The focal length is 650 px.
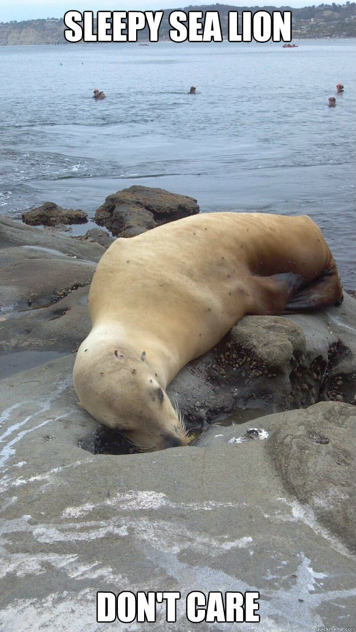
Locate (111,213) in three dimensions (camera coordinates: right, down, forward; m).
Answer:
(-1.03, -1.60, 10.07)

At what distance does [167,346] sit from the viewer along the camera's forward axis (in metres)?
3.80

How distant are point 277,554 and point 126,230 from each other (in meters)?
7.32

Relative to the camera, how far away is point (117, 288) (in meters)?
4.11

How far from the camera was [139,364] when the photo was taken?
3322 millimetres

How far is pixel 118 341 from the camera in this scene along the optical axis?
11.3 ft

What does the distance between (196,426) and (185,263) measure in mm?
1223

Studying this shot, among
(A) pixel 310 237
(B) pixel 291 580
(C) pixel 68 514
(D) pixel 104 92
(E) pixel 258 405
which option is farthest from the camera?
(D) pixel 104 92

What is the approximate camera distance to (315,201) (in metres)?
11.7

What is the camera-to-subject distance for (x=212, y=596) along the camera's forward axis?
1.94 m

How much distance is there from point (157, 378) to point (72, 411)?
1.60 ft

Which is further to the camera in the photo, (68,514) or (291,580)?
(68,514)

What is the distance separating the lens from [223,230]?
484 centimetres

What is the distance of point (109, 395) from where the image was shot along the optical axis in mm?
3174

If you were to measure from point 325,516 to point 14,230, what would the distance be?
19.6 ft

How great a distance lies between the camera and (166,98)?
102 ft

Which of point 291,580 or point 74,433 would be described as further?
point 74,433

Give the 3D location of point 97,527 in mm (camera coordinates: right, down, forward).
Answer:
(-288, 759, 2328)

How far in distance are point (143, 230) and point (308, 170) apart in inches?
265

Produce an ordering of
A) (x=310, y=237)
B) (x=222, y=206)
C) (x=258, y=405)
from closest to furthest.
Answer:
(x=258, y=405) < (x=310, y=237) < (x=222, y=206)

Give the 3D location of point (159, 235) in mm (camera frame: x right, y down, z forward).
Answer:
(-132, -581, 4691)

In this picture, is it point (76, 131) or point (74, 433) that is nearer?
point (74, 433)

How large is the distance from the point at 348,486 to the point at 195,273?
7.42ft
